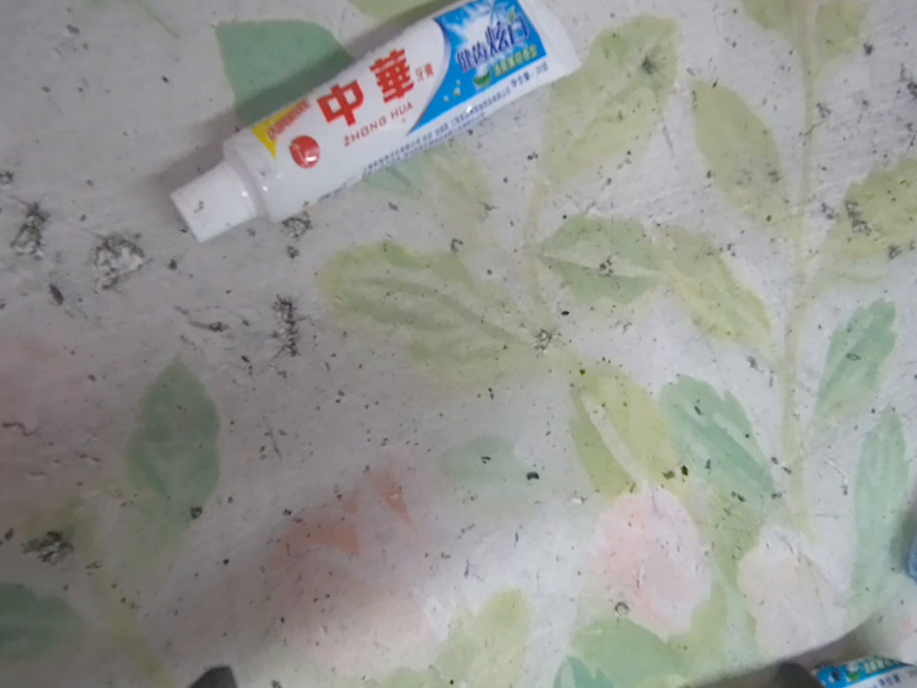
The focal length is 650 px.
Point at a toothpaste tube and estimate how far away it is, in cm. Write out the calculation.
Location: (470, 58)
Edges: (185, 222), (551, 14)
Size in pixels = √((551 − 185)² + (222 − 14)²) = 421 px
Actual size ≈ 10.1 cm
Distance = focal length × actual size / size in pixels = 650 × 10.1 / 421 = 15.6 cm
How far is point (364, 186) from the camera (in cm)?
15.5
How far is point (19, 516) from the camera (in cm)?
12.8
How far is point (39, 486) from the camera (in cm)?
13.0
